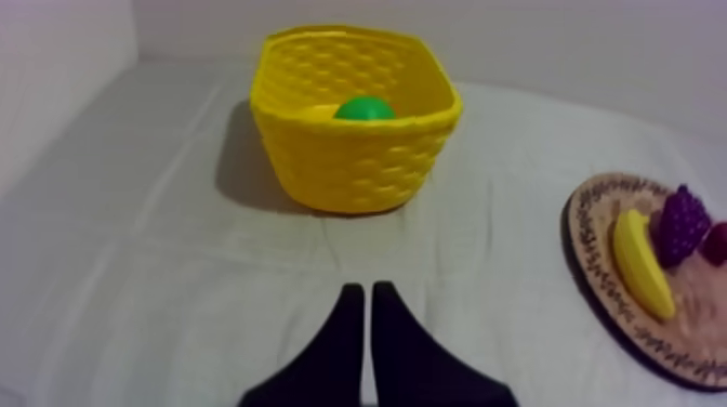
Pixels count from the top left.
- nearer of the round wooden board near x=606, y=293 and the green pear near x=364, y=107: the round wooden board
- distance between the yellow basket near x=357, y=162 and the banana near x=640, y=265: 299 millimetres
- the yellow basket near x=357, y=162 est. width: 176 millimetres
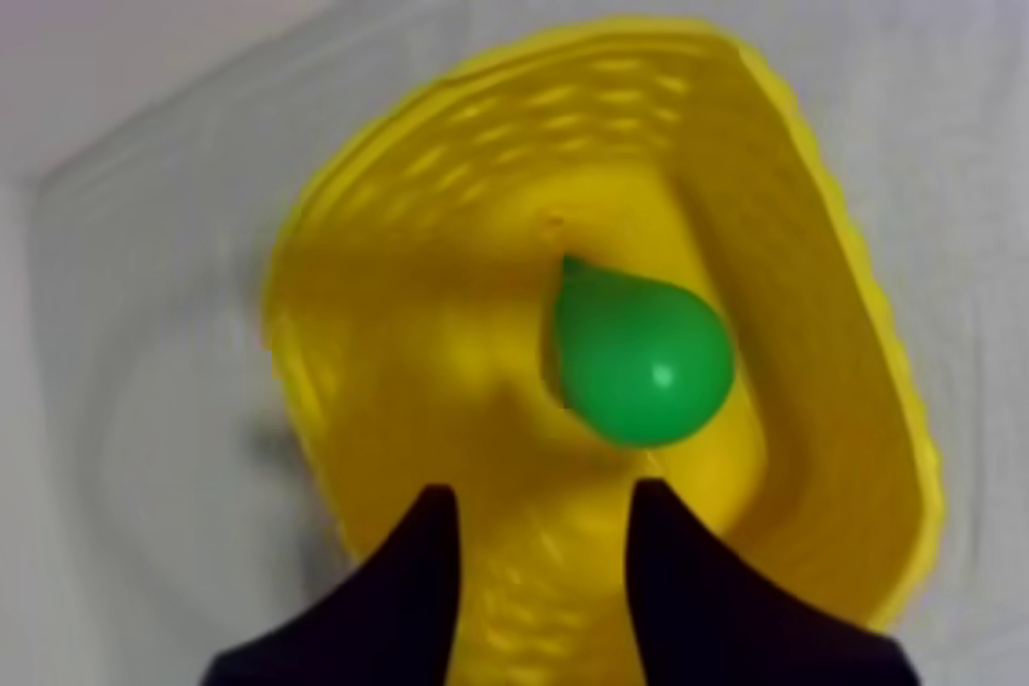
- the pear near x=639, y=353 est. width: 72 millimetres
